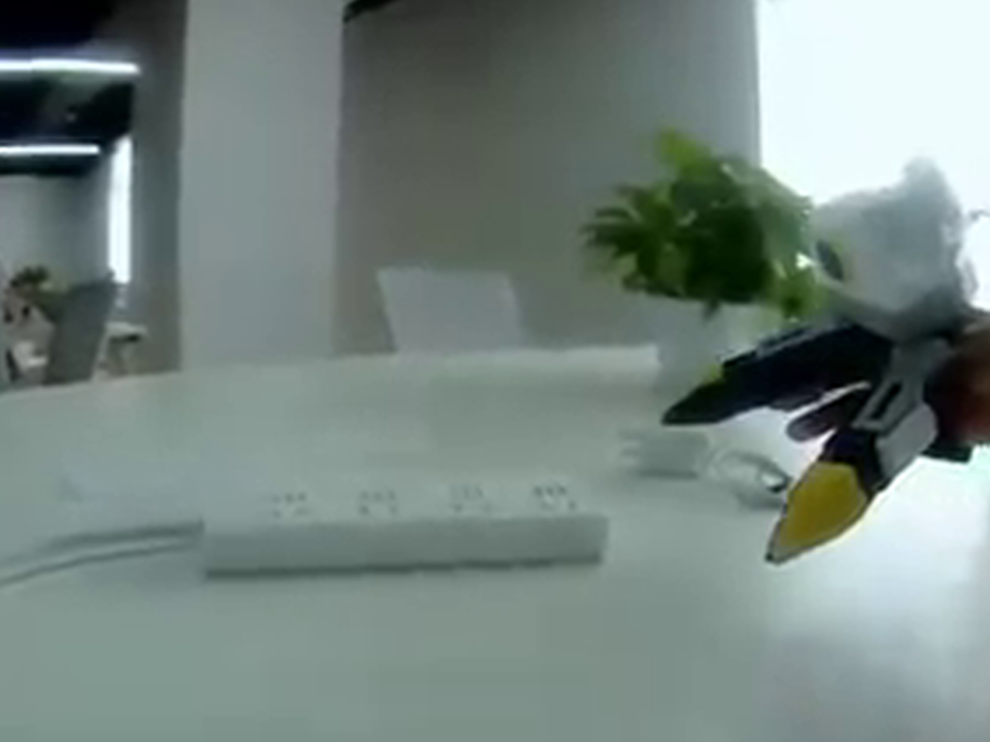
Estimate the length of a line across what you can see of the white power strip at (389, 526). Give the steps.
Actual size ≈ 19.5 cm
Endpoints: (203, 533), (605, 519)
Apparent size = √((605 - 203)² + (533 - 519)²) = 402 px
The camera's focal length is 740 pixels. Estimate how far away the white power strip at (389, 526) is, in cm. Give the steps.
Distance = focal length × actual size / apparent size = 740 × 19.5 / 402 = 35.9 cm
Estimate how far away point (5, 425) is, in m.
0.572
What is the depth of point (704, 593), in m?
0.320
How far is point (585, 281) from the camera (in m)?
2.584
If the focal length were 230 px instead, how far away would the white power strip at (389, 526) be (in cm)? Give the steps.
Distance = focal length × actual size / apparent size = 230 × 19.5 / 402 = 11.2 cm
